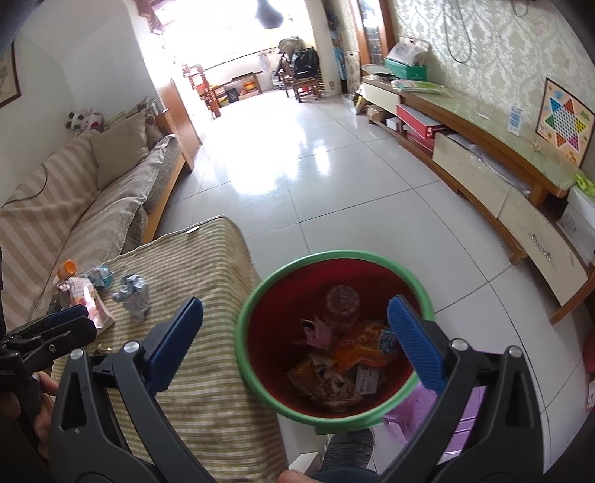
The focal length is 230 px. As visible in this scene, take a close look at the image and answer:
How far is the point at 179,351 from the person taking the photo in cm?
7.8

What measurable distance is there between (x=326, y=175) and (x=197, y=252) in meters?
1.019

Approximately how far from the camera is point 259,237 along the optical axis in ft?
3.394

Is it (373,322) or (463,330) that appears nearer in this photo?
(373,322)

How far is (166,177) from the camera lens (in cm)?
123.5

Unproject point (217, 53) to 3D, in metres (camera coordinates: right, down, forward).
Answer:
(-1.429, -3.262, 3.026)

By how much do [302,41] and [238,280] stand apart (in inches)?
128.39

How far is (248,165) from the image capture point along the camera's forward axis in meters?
1.580

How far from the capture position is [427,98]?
0.862 m

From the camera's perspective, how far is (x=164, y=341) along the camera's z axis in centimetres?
7.0

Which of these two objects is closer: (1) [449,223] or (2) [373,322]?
(2) [373,322]

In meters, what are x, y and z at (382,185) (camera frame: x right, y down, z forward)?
(0.441, -0.240, 1.095)

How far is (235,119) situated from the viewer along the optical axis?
267.9cm

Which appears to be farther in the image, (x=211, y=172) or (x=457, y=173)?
(x=211, y=172)

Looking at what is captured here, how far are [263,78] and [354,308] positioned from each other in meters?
4.629

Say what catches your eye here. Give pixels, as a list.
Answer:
- purple stool (420, 407)

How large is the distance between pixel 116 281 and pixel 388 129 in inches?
65.22

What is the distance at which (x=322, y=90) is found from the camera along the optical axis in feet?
8.293
